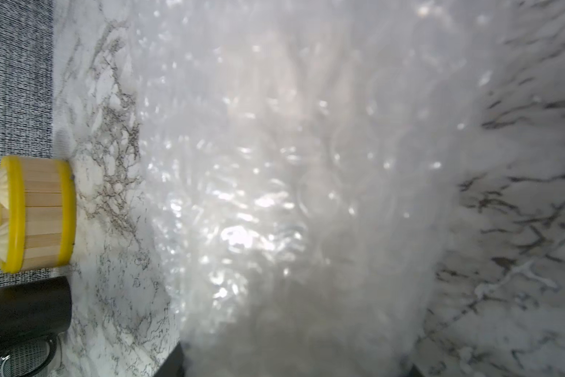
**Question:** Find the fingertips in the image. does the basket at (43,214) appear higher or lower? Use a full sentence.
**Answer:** In the image, the basket at (43,214) appears higher than the fingertips.

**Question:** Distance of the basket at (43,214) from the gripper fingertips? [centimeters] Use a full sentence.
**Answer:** The separation between the fingertips and the basket at (43,214) measures 41.5 cm.

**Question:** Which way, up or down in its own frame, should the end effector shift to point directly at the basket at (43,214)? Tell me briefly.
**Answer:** Move the gripper down.

